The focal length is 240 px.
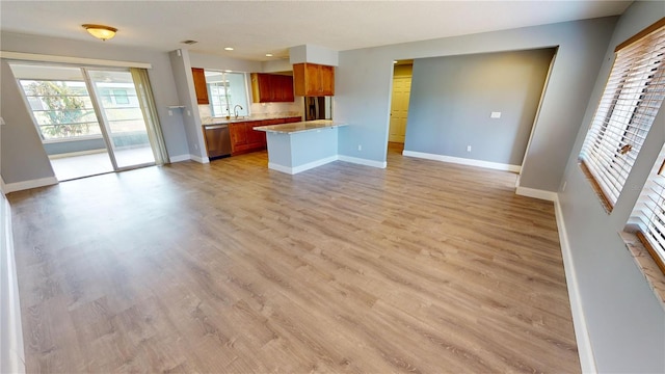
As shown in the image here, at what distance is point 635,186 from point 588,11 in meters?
2.53

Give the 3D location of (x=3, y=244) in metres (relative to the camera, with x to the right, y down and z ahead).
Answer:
(-3.05, 0.53, 2.24)

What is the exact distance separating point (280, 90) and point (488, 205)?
6.38 m

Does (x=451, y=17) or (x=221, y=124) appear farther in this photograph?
(x=221, y=124)

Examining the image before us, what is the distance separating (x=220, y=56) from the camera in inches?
230

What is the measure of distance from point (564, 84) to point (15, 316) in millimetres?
5863

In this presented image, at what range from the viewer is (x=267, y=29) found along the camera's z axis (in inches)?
136

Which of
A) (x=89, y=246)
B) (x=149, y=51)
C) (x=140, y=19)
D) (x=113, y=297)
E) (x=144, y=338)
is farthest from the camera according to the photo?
(x=149, y=51)

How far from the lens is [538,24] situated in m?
3.16

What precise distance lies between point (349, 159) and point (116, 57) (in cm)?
496

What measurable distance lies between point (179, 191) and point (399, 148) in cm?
569

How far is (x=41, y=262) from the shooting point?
226 cm

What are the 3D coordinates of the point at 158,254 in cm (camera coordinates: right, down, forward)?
(-172, 66, 239)

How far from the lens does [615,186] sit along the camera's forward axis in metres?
1.73

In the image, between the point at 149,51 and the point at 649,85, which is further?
the point at 149,51

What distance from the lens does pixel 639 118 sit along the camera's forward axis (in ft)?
5.81

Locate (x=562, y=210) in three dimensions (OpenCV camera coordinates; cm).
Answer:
(284, 29, 298)

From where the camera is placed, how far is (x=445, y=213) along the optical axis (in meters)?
3.24

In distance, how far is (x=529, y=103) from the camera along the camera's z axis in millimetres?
4621

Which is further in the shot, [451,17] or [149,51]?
[149,51]

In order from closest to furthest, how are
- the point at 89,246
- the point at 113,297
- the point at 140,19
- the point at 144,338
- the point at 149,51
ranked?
the point at 144,338 < the point at 113,297 < the point at 89,246 < the point at 140,19 < the point at 149,51

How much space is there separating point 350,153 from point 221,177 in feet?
9.34

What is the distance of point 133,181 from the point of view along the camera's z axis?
4465 mm
